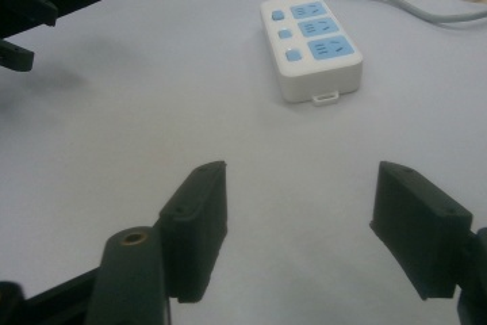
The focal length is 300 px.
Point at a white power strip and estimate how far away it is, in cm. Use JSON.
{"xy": [318, 58], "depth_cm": 24.8}
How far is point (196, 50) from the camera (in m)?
0.347
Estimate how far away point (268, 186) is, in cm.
20.5
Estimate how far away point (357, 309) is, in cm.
14.8
